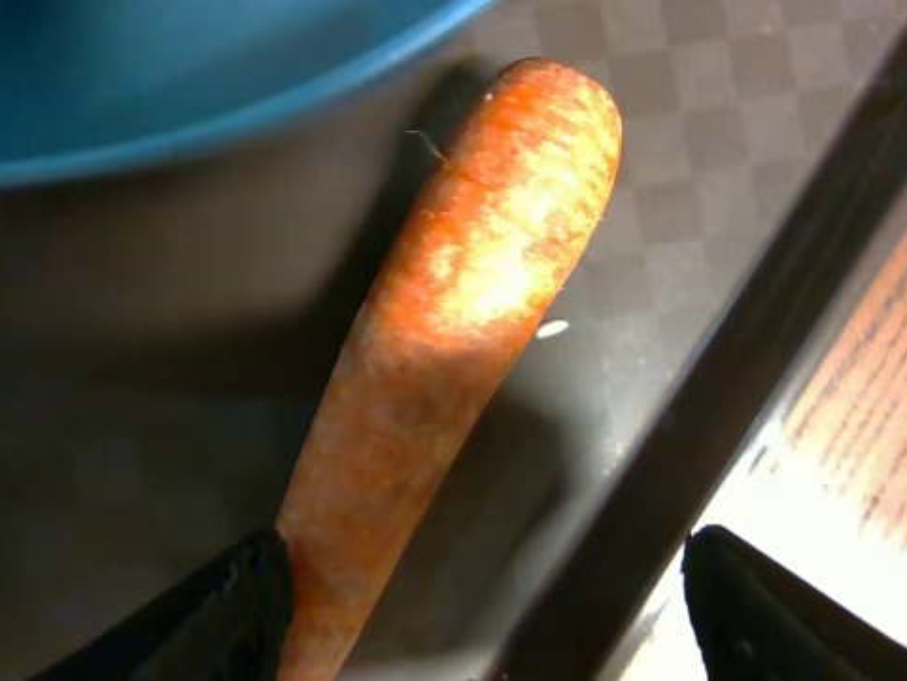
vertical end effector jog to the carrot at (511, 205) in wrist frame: 2.0in up
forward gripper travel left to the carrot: 0.8in
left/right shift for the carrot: 0.2in right
